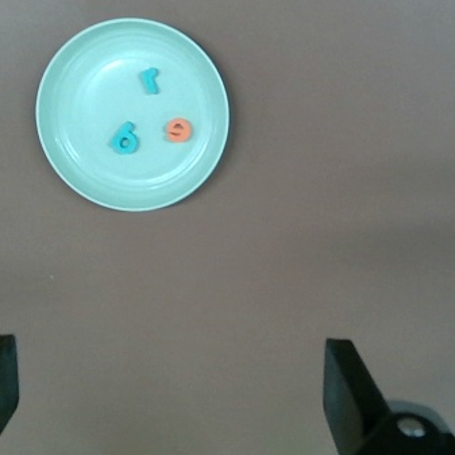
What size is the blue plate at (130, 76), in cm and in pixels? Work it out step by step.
Physical size: about 19.8 cm
Edges: (37, 114), (228, 114)
Size in pixels = 228 - 37 = 191 px
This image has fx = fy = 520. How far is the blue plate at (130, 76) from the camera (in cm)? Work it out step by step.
Distance from the camera = focal length * physical size / size in pixels = 520 * 19.8 / 191 = 53.9 cm
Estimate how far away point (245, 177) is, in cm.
57.1
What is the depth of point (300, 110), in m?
0.556
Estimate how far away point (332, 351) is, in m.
0.139
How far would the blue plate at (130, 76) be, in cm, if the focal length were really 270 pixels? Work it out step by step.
Distance from the camera = focal length * physical size / size in pixels = 270 * 19.8 / 191 = 28.0 cm
